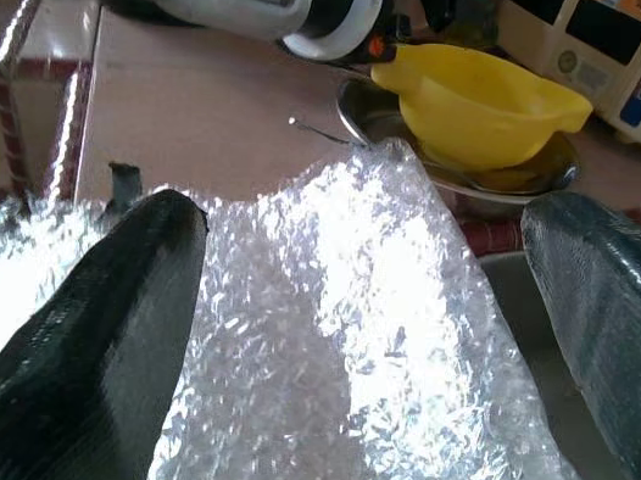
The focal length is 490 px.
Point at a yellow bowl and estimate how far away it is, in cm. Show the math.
Position in the image: (481, 112)
Opposite edges: (371, 71), (547, 141)
Apparent span = sqrt((547 - 371)^2 + (141 - 71)^2) = 189 px
Actual span ≈ 11.5 cm
Depth = focal length * actual span / apparent span = 490 * 11.5 / 189 = 29.8 cm
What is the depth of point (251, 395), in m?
0.14
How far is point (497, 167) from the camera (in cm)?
30.1
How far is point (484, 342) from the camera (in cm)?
16.4
